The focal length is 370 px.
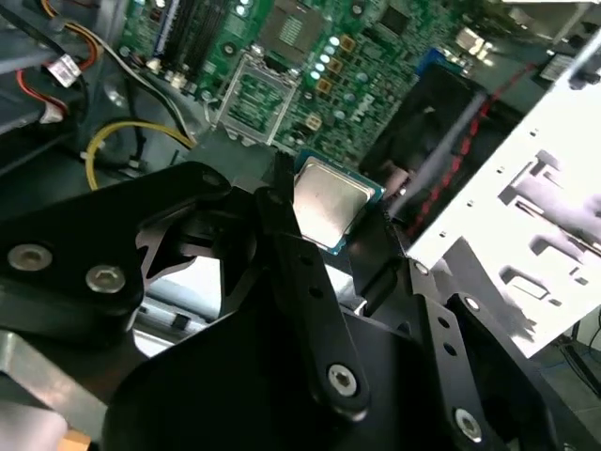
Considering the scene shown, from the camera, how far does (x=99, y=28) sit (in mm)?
299

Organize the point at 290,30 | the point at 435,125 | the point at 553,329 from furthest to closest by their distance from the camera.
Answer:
the point at 553,329 → the point at 290,30 → the point at 435,125

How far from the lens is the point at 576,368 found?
118.4 cm

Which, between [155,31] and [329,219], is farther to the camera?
[155,31]

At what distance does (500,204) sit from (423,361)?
1.162ft

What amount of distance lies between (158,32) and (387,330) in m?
0.28

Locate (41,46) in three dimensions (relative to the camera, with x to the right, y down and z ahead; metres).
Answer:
(-0.169, -0.116, 0.240)

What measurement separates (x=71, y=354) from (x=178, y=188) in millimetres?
48

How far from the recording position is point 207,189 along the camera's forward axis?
10.2cm

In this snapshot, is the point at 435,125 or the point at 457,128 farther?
the point at 435,125

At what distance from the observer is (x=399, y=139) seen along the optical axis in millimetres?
247

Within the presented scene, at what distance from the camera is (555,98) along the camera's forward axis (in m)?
0.17

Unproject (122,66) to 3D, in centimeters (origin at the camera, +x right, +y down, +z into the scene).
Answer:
(-14.5, -12.8, 30.1)

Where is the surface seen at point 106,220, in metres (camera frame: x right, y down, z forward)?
(-0.040, -0.001, 0.077)

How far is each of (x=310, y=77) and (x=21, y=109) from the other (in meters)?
0.22

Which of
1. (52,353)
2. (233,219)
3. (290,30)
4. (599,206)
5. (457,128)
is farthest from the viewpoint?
(599,206)

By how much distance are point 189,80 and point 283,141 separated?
9.5 centimetres

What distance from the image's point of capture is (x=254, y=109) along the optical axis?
0.33m

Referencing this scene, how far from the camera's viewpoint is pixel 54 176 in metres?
0.32

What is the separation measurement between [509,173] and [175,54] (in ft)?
0.85

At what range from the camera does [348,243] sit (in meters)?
0.16

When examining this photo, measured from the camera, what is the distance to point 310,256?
0.296 feet

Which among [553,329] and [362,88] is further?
[553,329]
